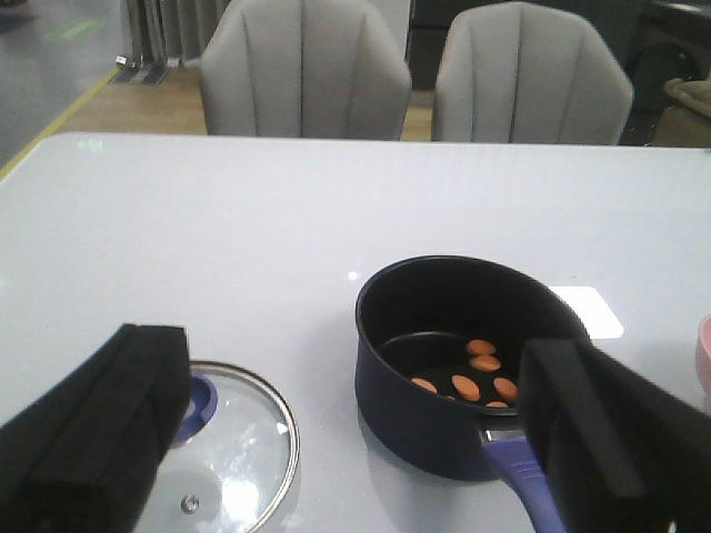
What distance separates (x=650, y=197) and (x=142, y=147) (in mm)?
752

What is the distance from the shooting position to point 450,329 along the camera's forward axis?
506mm

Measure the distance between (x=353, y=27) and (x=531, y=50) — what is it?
0.43 m

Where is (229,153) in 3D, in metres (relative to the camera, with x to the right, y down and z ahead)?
(-0.192, -0.133, 0.825)

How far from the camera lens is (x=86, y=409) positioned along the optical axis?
80 millimetres

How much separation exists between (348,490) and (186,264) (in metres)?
0.31

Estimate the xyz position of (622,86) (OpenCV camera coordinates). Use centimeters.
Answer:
(60.8, -35.6, 125.6)

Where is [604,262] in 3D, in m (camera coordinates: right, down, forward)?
(0.291, 0.024, 0.642)

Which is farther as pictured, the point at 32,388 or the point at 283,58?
the point at 283,58

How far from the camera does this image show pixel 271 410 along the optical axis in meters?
0.42

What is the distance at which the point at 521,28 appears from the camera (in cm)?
132.1

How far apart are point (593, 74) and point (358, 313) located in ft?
3.75

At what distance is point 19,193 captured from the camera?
669 millimetres

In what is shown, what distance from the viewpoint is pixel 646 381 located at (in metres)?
0.09

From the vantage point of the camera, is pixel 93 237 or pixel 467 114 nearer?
pixel 93 237

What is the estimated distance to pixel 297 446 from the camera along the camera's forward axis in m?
0.40

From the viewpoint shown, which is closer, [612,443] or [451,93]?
[612,443]

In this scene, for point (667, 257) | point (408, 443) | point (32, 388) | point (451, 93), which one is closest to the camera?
point (408, 443)

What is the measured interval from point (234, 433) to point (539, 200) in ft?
1.77

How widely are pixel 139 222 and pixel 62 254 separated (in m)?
0.09

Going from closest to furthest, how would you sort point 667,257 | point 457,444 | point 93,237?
point 457,444
point 93,237
point 667,257

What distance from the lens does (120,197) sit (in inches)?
27.06

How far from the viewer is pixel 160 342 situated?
9.7cm
